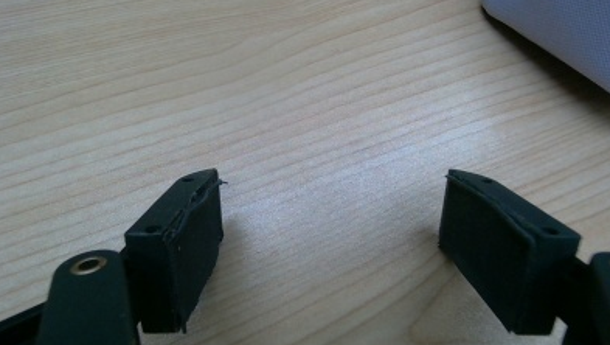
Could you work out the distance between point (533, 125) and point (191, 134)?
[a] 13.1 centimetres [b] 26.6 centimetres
[a]
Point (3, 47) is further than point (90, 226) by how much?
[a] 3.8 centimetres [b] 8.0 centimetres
[a]
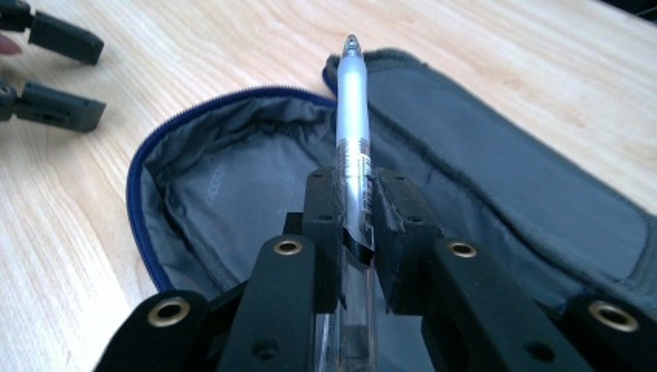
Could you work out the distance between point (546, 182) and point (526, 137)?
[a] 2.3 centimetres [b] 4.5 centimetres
[b]
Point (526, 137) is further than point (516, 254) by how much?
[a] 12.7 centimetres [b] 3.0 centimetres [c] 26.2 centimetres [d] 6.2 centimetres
[d]
